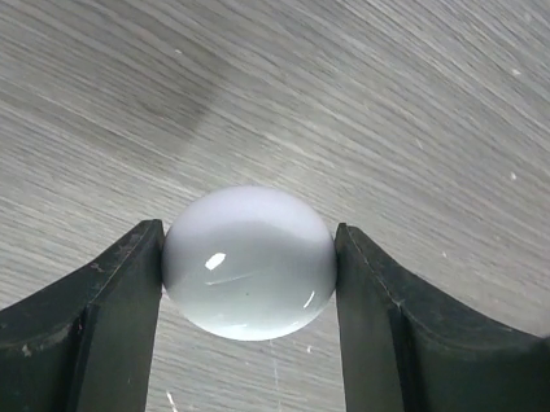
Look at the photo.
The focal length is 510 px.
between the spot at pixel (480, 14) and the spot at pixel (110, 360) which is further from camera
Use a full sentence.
Looking at the spot at pixel (480, 14) and the spot at pixel (110, 360), the one further back is the spot at pixel (480, 14).
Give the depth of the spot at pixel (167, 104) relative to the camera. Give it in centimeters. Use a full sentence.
Looking through the camera, the spot at pixel (167, 104) is about 19.6 cm away.
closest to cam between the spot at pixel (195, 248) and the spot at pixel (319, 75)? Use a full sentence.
When the spot at pixel (195, 248) and the spot at pixel (319, 75) are compared by distance to the camera, the closer is the spot at pixel (195, 248).
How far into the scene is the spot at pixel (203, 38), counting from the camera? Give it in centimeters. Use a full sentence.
The spot at pixel (203, 38) sits 19.0 cm from the camera.
